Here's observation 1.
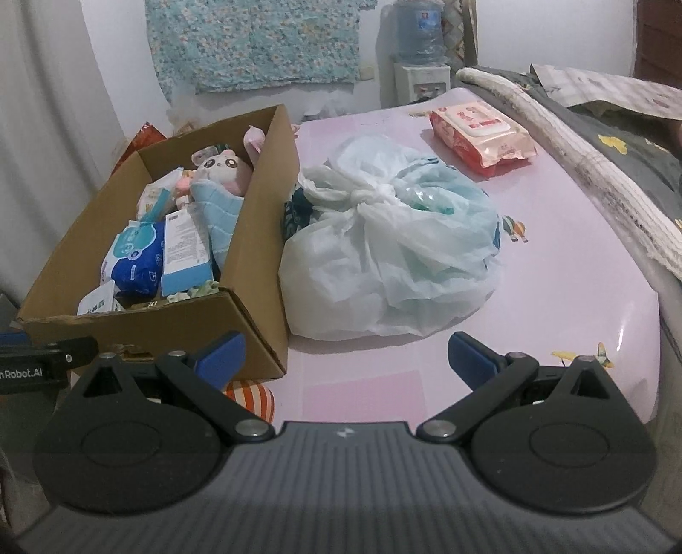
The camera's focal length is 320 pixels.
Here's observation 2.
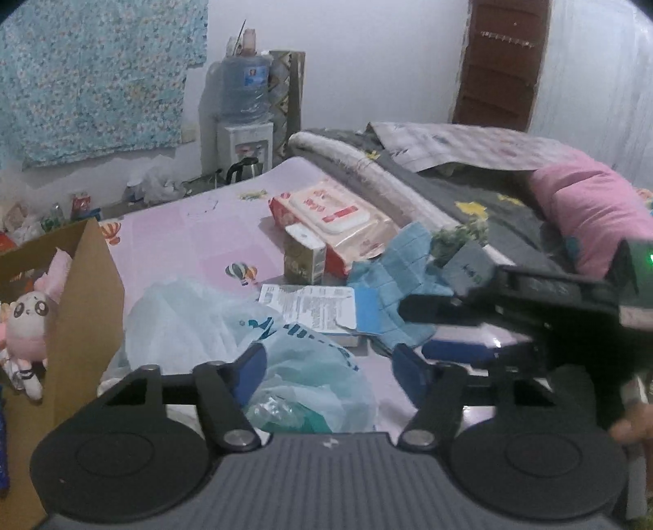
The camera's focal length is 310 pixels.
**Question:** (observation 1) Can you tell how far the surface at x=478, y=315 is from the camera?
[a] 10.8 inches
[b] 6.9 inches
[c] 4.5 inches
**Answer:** a

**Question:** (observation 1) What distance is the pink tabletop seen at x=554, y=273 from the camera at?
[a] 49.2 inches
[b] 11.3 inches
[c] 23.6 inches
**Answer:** b

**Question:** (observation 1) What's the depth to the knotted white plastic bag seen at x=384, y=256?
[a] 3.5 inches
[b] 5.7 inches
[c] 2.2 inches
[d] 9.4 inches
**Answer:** d

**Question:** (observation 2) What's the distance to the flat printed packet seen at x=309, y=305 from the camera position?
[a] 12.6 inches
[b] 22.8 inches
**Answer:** a

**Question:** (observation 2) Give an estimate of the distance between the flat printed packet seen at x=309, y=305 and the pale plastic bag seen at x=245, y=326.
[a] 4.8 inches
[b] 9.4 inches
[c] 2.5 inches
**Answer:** a

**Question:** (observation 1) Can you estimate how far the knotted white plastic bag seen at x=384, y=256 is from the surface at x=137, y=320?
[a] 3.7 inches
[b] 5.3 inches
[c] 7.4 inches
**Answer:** c

